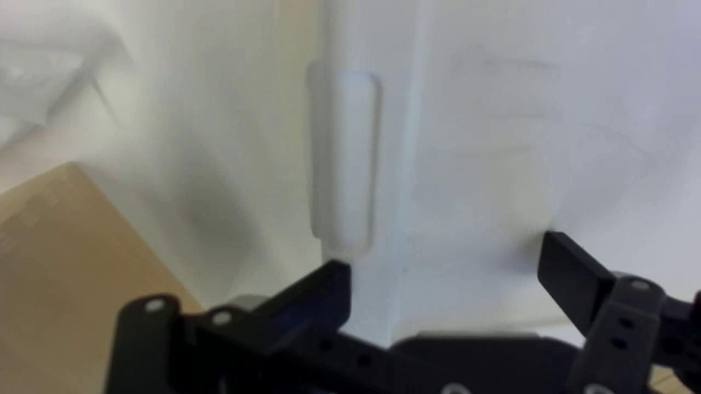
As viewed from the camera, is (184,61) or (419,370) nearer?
(419,370)

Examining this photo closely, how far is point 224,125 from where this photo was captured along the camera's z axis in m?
0.224

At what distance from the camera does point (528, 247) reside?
0.582 feet

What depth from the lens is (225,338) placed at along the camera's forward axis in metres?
0.093

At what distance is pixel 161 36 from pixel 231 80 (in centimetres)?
3.8

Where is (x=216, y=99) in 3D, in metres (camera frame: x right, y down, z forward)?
(-0.074, -0.054, 0.217)

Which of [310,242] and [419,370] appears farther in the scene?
[310,242]

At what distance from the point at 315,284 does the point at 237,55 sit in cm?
13.7

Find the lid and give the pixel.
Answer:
[493, 174]

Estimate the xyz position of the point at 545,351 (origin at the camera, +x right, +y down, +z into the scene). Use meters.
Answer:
(0.044, 0.035, 0.092)

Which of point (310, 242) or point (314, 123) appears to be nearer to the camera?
point (310, 242)

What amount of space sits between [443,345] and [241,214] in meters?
0.183

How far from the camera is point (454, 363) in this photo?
8.8cm

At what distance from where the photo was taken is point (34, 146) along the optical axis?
21.1 cm

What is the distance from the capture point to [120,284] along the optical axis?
207mm

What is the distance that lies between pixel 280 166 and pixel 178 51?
0.263ft

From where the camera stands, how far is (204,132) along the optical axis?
224 mm

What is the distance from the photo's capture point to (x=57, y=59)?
17.0cm
